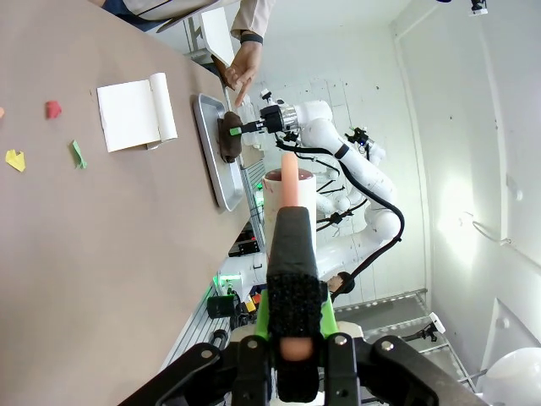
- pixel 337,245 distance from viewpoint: 108.0 centimeters.
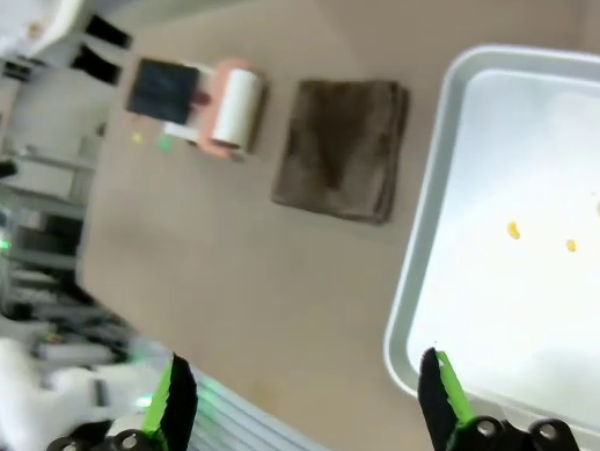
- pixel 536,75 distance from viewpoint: 36.9 centimeters.
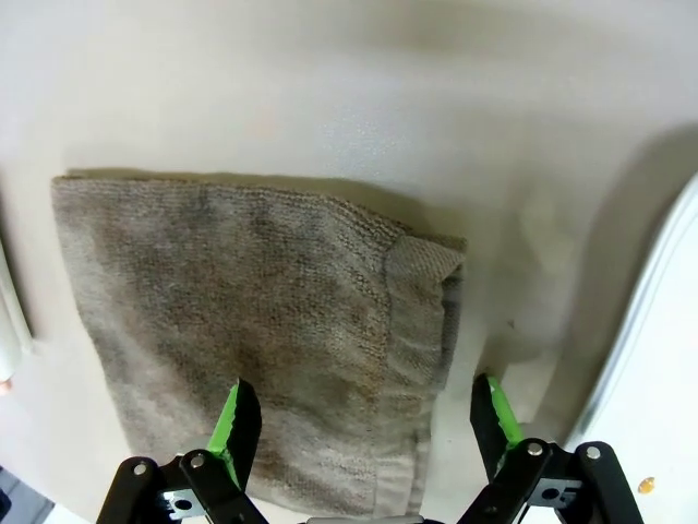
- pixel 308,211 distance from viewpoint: 11.6 centimeters.
